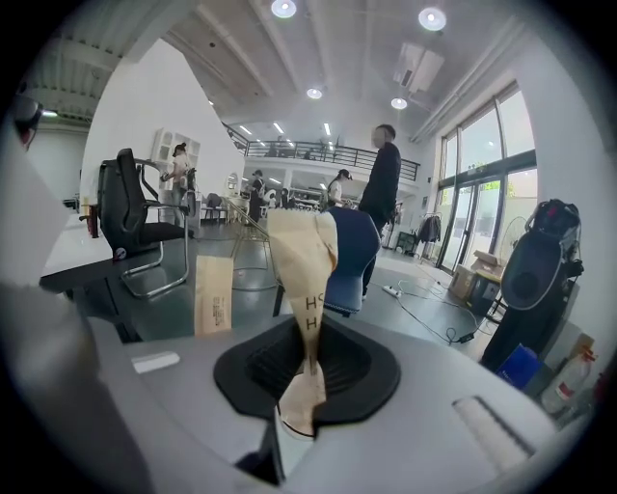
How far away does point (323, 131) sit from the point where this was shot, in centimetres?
514.1 centimetres

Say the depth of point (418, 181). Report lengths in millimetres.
4573 millimetres

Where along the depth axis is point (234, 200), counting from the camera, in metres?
3.896 metres

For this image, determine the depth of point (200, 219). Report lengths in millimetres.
2757 millimetres

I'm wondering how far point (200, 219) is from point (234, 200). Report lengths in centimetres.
137.4 centimetres

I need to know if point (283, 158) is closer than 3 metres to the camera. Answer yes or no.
No

